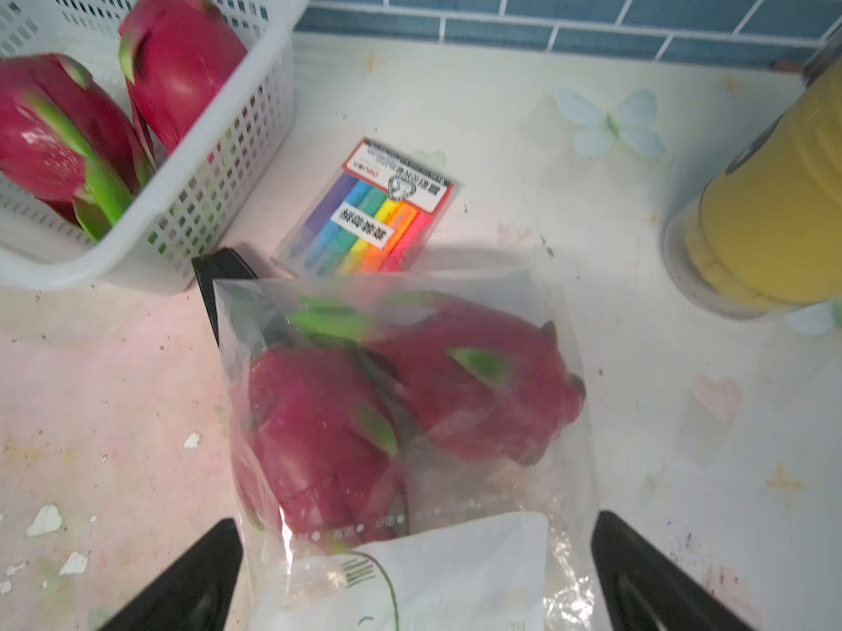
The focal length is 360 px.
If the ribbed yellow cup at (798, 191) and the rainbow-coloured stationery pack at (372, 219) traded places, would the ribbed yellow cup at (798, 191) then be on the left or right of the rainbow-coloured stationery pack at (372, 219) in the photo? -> left
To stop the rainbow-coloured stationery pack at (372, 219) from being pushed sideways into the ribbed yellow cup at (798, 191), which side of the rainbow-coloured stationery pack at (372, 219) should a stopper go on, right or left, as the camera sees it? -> right
